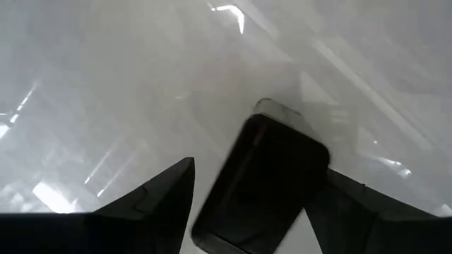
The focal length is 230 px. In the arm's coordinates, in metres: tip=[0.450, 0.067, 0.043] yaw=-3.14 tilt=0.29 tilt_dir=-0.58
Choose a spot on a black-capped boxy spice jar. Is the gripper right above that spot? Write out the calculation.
Black-capped boxy spice jar: at (261, 184)
Going straight down, the gripper lands at: (248, 168)
Offset right in the picture ≈ 0.009 m
Offset up in the picture ≈ 0.002 m
Picture right, in the arm's axes = (cos(yaw), sin(yaw)) = (cos(-3.14), sin(-3.14)) = (-1.000, -0.002)
Picture up, in the arm's axes = (-sin(yaw), cos(yaw)) = (0.002, -1.000)
Move = offset right × picture right + offset up × picture up = 0.009 × (-1.000, -0.002) + 0.002 × (0.002, -1.000) = (-0.009, -0.002) m
Target = tip + move = (0.450, 0.067) + (-0.009, -0.002) = (0.441, 0.065) m
Length of the move = √((-0.009)² + (-0.002)²) = 0.009 m
Lined up (within 0.02 m)? 0.009 < 0.02, so yes
